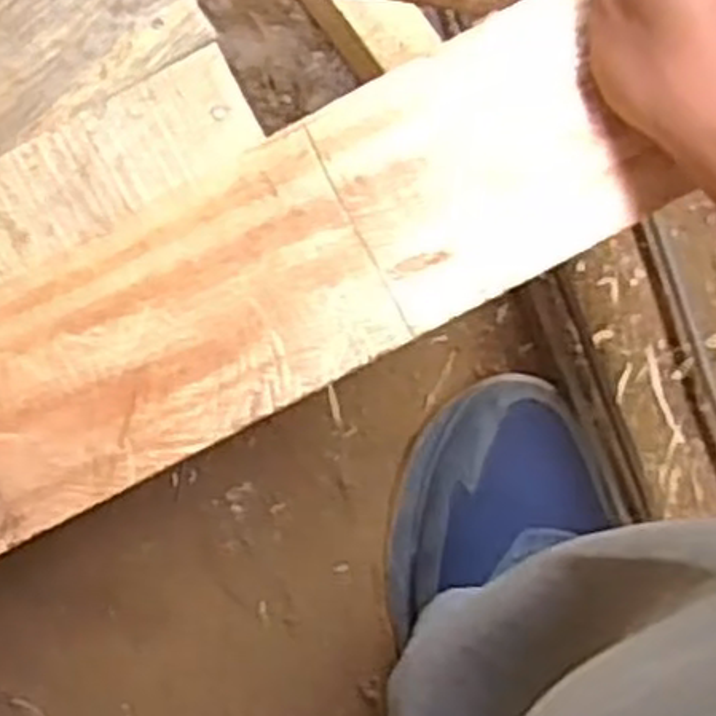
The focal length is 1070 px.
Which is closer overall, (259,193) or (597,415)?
(259,193)

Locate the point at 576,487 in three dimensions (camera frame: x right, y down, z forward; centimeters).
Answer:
(10.5, 6.3, 54.8)

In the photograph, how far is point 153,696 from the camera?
525 mm

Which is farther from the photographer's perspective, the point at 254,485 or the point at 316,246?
the point at 254,485

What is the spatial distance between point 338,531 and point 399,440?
0.184 ft

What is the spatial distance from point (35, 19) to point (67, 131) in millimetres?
45

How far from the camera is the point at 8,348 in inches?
16.27

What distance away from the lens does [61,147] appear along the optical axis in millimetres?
409

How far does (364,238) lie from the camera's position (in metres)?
0.422

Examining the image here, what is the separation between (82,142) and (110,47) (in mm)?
39

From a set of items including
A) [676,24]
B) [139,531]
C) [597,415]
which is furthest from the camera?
[597,415]

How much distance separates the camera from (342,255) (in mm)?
422

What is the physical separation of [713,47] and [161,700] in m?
0.380

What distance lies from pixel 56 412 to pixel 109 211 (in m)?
0.083

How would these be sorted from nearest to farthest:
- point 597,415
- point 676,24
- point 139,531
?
point 676,24 → point 139,531 → point 597,415

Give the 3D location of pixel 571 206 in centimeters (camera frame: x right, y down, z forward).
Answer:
(8.2, -5.9, 42.6)

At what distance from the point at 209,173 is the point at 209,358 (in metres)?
0.073

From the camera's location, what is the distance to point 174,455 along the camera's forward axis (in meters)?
0.422

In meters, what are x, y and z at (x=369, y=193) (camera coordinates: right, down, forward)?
(0.004, -0.065, 0.421)

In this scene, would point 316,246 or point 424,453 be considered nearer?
point 316,246

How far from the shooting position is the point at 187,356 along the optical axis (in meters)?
0.421

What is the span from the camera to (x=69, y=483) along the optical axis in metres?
0.420

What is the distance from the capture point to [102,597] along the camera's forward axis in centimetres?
51.8
